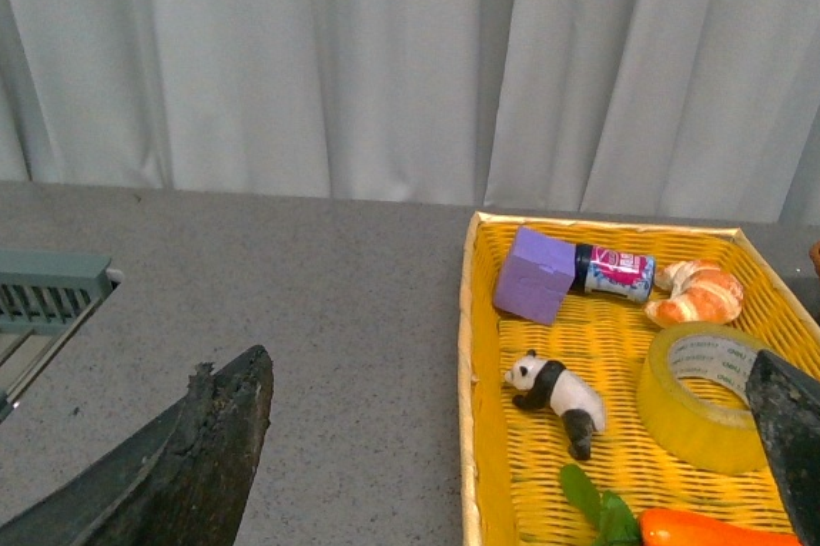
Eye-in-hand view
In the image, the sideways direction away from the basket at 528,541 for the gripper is left.
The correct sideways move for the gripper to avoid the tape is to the left.
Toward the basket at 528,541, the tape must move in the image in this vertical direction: down.
